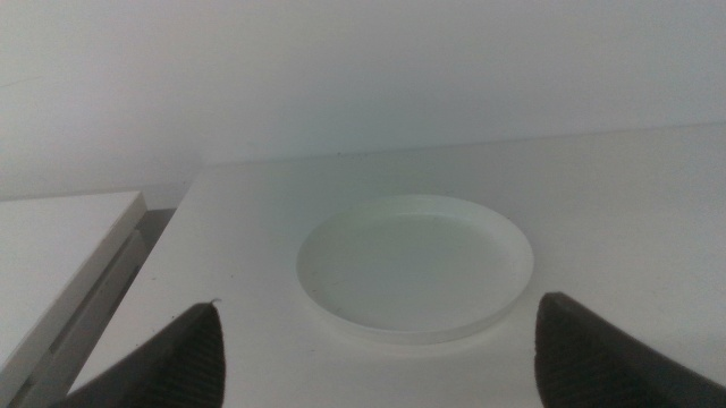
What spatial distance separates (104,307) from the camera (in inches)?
18.09

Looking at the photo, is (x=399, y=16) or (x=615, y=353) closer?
(x=615, y=353)

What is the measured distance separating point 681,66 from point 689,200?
8.22 inches

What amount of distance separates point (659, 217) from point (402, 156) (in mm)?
275

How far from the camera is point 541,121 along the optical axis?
2.038 feet

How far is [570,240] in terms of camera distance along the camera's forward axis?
1.405ft

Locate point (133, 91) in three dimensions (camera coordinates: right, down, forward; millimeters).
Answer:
(-268, -132, 588)

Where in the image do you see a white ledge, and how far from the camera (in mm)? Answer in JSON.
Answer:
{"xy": [57, 245], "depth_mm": 488}

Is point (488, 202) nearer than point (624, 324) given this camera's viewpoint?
No

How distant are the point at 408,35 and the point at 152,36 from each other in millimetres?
278

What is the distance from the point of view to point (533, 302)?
36.6 centimetres

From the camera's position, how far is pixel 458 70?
58.7cm

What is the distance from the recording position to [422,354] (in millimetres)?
332

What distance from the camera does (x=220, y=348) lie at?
0.115 metres

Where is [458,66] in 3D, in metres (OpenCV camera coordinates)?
(0.103, -0.160, 0.585)

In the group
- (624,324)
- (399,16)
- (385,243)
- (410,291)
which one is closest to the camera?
(624,324)

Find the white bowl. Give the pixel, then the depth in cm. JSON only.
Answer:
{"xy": [414, 266], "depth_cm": 41.1}

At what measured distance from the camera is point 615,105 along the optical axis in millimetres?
613

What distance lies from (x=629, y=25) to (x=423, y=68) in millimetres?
228
